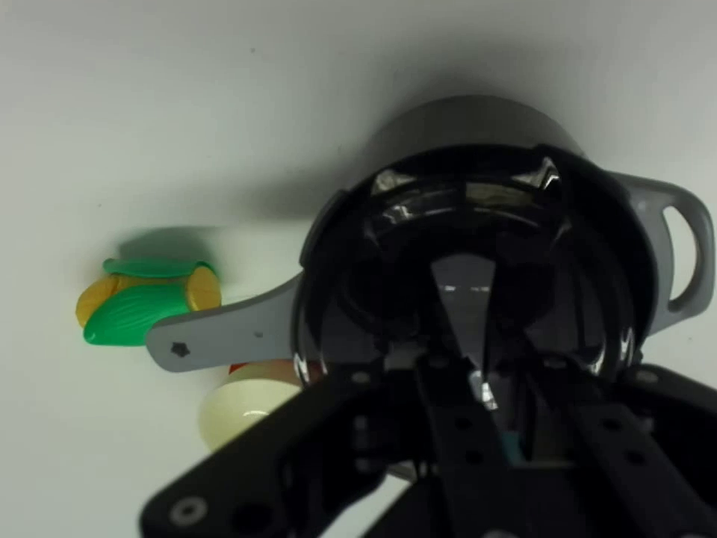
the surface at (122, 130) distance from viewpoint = 255 millimetres.
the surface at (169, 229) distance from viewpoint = 280 millimetres.
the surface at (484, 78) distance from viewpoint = 226 millimetres.
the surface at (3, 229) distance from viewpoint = 291 millimetres.
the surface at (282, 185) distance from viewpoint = 261 millimetres.
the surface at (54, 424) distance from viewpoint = 370 millimetres.
